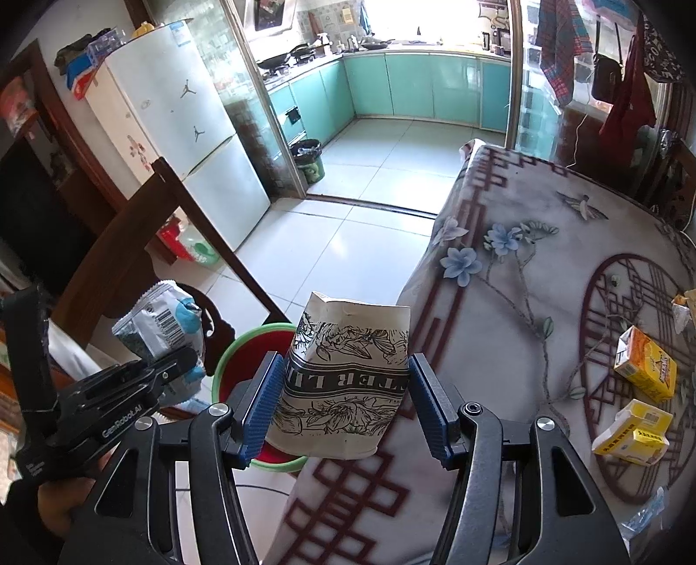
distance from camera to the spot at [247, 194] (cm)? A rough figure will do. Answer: About 155 cm from the camera.
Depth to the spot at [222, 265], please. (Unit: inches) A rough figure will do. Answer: Somewhere near 63 in.
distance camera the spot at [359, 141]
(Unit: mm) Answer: I'd say 2101 mm.
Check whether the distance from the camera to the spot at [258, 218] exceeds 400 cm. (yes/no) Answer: no
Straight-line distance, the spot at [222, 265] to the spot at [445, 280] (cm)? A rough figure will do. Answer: Around 155 cm, point to point.
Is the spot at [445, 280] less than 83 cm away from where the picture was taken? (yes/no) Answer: yes
